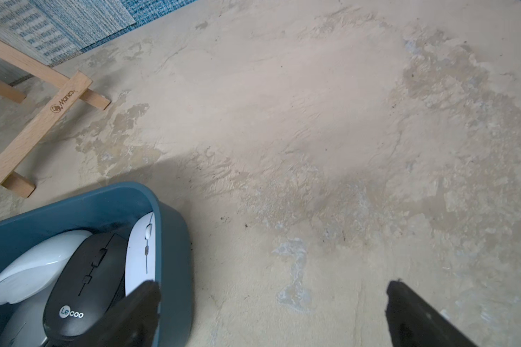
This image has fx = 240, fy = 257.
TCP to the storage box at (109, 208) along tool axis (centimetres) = 14.1
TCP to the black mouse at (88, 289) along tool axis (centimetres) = 8.7
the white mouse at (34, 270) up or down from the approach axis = down
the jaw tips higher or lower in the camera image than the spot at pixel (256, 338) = higher
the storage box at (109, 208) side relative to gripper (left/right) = left
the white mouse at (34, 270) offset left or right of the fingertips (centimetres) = 23.8 to the left
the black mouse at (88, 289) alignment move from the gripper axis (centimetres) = 17.8 to the left, 11.4 down
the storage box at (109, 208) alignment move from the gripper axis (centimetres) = 17.6 to the left, 6.6 down
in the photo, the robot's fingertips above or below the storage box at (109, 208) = below
